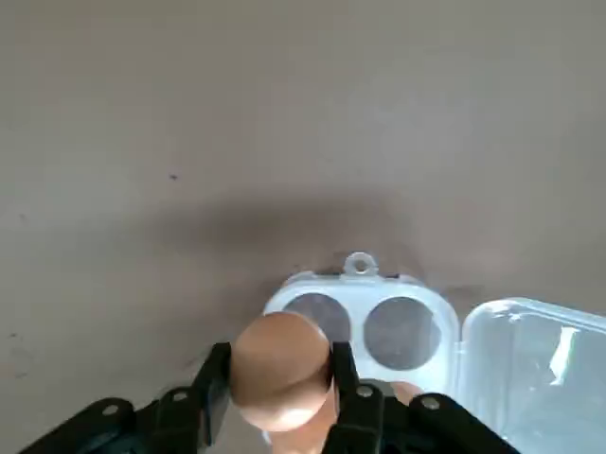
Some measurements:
would the egg near <280, 368> be more than 17 mm across
True or false? Answer: true
What's the camera's distance to the egg near <280, 368>? A rough figure will do. Answer: 131 mm
